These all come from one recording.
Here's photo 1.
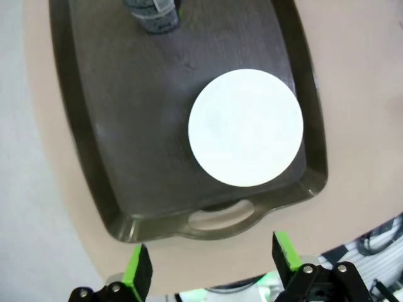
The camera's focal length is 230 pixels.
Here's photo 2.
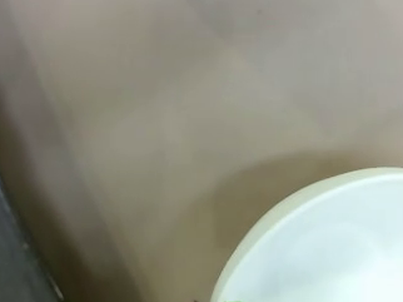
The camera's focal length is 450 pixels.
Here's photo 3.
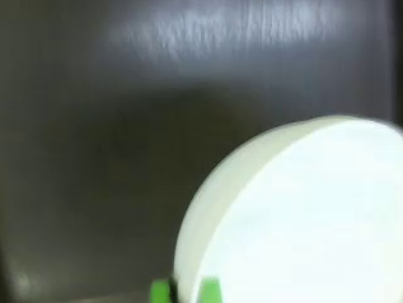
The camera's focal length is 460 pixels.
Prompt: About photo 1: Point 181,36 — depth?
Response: Around 9.2in

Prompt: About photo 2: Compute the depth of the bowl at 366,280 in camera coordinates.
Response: Around 6.0in

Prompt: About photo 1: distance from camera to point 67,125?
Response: Around 9.8in

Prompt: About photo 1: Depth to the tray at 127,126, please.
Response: Around 10.0in

